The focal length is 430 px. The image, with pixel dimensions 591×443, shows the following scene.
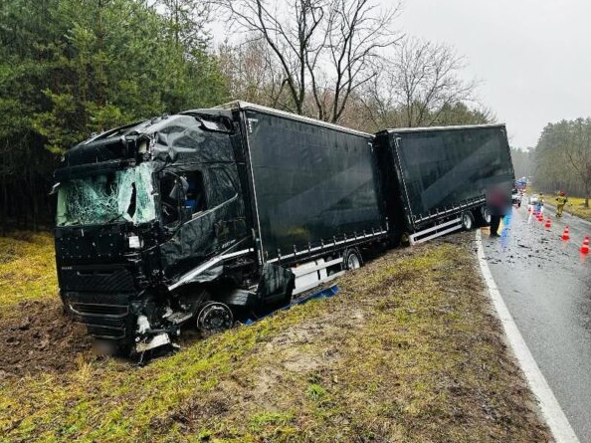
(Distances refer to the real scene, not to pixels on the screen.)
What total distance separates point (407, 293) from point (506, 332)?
1679 mm

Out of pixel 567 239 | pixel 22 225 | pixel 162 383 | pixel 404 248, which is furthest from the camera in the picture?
pixel 22 225

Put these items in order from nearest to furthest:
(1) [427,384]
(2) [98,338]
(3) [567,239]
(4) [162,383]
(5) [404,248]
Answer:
(1) [427,384] → (4) [162,383] → (2) [98,338] → (5) [404,248] → (3) [567,239]

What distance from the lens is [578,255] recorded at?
1200 centimetres

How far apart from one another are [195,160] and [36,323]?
4050mm

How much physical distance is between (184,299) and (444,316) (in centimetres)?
369

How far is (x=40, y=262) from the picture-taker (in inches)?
542

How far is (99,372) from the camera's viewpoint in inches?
213

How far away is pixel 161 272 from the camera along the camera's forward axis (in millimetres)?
5992

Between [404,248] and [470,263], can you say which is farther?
[404,248]

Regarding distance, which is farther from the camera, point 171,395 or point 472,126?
point 472,126

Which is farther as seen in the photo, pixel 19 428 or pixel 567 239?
pixel 567 239

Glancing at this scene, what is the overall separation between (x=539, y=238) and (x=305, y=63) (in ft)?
40.5

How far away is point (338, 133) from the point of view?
10.4 meters

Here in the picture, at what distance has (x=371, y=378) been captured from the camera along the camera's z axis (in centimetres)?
371

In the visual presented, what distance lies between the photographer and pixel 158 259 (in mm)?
5969

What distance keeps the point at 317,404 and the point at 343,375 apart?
0.54m

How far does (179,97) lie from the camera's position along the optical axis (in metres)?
16.8

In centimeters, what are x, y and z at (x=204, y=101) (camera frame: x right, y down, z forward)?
(-384, -507, 1833)

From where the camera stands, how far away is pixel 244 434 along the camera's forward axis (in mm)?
2943

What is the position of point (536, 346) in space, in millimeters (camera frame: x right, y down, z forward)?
(2763, 1435, 4969)

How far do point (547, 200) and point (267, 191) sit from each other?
56032 mm

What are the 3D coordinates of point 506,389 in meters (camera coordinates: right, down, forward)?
(1.81, 1.44, 3.71)
